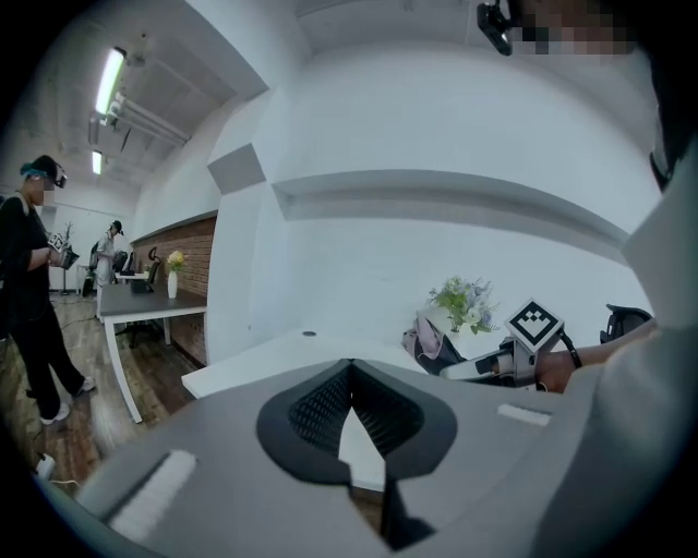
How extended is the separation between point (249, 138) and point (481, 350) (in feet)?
4.81

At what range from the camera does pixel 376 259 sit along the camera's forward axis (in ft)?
2.41

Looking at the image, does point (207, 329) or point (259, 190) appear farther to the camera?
point (207, 329)

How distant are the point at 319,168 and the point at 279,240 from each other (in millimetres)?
429

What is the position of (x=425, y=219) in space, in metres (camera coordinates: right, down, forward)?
(0.346, -0.265, 0.680)

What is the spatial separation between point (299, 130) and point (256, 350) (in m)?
1.10

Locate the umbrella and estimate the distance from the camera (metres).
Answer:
(426, 336), 0.264 metres

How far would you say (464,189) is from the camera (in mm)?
594

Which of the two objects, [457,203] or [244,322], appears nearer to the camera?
[457,203]

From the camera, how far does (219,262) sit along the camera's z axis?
78.9 centimetres

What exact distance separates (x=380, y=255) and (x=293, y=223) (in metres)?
0.51

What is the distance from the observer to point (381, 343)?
690 mm

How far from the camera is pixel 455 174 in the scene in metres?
0.52

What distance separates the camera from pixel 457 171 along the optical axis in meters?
0.50

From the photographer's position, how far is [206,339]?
3.517 feet

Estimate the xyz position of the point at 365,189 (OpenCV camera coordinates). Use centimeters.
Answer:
(8.4, -44.2, 75.4)

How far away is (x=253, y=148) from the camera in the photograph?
593 mm

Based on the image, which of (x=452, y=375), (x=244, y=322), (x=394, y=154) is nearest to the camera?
(x=452, y=375)
